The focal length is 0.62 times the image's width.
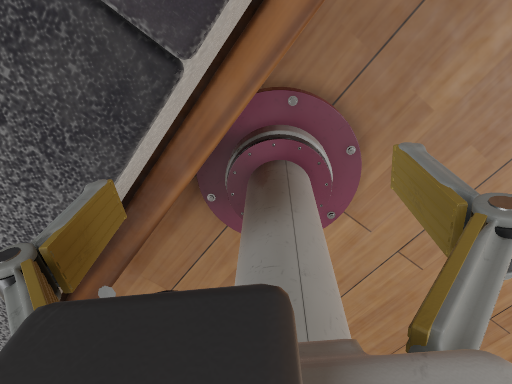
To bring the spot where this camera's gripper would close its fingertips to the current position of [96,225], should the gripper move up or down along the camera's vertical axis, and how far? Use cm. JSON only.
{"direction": "down", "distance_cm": 2.1}

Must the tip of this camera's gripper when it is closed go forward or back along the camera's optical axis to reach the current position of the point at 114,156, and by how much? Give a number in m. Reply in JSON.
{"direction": "forward", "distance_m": 0.124}

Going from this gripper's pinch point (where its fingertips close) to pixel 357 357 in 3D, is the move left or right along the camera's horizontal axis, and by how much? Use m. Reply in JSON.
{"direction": "right", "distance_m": 0.019}

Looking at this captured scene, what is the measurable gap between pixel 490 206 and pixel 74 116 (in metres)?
0.299

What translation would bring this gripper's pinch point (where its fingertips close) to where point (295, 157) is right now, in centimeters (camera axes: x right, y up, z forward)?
(10.2, 8.2, 64.9)

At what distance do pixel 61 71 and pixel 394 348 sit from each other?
1.508 metres

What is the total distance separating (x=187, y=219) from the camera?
1.087m

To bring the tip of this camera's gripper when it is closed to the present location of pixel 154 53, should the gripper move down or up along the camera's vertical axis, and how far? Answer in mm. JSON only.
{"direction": "up", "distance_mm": 104}

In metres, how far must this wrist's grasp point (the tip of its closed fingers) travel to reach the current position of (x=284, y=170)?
0.602

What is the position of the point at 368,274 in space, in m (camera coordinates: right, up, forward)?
(0.405, -0.297, 1.171)

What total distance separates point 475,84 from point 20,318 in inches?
41.37

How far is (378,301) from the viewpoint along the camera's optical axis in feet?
4.037

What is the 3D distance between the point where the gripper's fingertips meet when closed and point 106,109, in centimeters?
17.4

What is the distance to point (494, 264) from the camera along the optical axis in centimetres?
9.3

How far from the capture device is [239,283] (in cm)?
49.6

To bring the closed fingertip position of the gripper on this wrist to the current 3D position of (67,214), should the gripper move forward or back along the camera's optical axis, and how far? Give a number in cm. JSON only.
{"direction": "back", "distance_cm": 3.1}

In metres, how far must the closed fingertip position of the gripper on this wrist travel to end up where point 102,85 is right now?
0.176

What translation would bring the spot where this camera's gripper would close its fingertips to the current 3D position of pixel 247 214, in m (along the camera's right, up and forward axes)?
(-0.015, -0.051, 0.496)

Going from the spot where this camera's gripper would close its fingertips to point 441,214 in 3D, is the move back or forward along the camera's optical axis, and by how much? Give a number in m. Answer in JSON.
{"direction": "back", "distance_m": 0.053}

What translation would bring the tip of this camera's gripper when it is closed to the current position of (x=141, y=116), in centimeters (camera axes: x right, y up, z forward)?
(-9.5, 5.9, 10.6)
